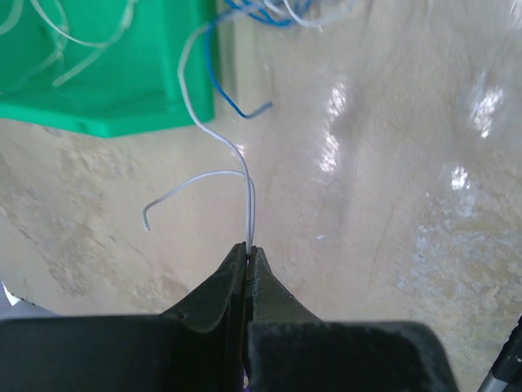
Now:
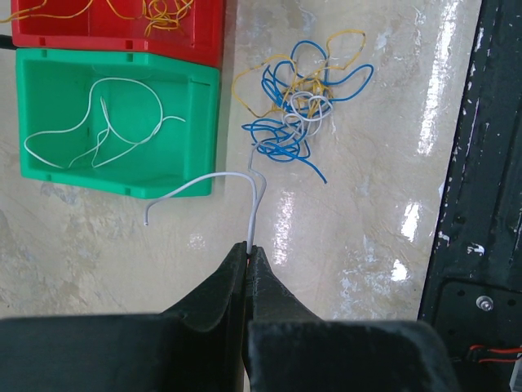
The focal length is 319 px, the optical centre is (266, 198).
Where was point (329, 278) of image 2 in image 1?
[397, 235]
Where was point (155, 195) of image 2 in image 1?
[123, 131]
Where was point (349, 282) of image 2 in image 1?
[427, 242]
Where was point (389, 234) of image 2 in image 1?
[509, 177]
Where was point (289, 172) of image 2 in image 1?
[338, 75]
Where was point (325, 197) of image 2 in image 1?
[399, 115]
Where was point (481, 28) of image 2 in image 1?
out of view
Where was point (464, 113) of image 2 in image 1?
out of view
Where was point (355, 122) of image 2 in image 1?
out of view
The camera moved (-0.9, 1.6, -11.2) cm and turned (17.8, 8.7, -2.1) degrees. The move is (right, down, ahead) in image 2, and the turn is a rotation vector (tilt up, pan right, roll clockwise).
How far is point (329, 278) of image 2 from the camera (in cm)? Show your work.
Match in image 1: (397, 235)
Lens distortion: small
With the camera's turn undone = (397, 235) rotated by (-17.8, -8.7, 2.1) degrees = (349, 342)
Disparity in y = 342 - 278 = 64 px
Pixels from centre = 342 - 198 = 144 px
Depth = (focal length × move down - pixels from centre × move ahead) / disparity = (319 × 1.6 - 144 × (-11.2)) / 64 = (510.4 - (-1612.8)) / 64 = 2123.2 / 64 = 33.2 cm
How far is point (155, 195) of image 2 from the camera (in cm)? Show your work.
Match in image 1: (123, 131)
Lens distortion: small
With the camera's turn undone = (123, 131) rotated by (-17.8, -8.7, 2.1) degrees = (64, 224)
Disparity in x = 64 - 155 = -91 px
Pixels from centre = 64 - 266 = -202 px
Depth = (focal length × move right - pixels from centre × move ahead) / disparity = (319 × (-0.9) - (-202) × (-11.2)) / (-91) = (-287.1 - 2262.4) / (-91) = -2549.5 / (-91) = 28.0 cm
